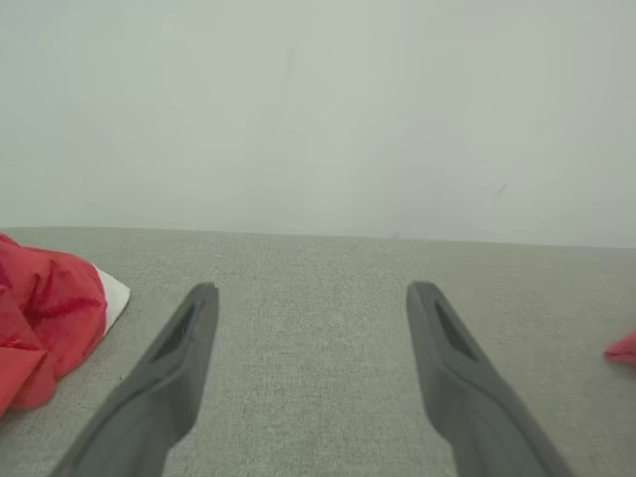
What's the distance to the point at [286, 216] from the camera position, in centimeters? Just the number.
58.6
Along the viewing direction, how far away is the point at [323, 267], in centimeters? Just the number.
35.6
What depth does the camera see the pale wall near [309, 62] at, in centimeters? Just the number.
51.9
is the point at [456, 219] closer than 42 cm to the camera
no
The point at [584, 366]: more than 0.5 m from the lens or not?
no
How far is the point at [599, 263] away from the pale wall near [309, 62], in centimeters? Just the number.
34.9
